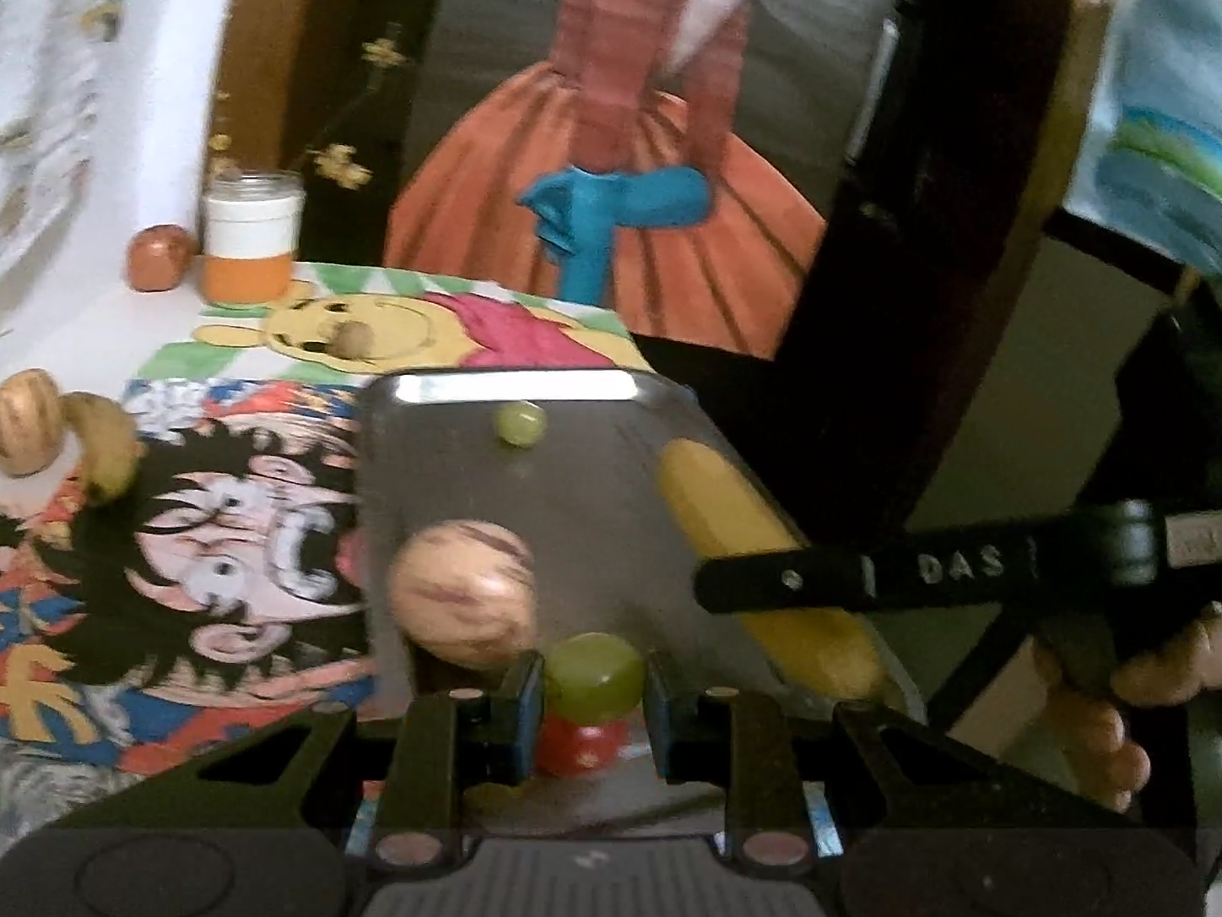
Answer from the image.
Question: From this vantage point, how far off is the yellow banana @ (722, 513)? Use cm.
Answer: 22.3 cm, roughly.

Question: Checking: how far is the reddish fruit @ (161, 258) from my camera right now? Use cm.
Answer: I'd estimate 41.4 cm.

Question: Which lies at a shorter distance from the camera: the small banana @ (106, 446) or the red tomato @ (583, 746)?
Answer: The red tomato is nearer the lens.

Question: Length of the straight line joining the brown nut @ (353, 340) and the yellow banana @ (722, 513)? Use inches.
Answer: Roughly 11.8 in in a straight line.

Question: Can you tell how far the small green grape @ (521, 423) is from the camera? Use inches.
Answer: About 13.2 in.

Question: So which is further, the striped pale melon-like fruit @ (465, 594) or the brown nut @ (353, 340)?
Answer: Farther: the brown nut

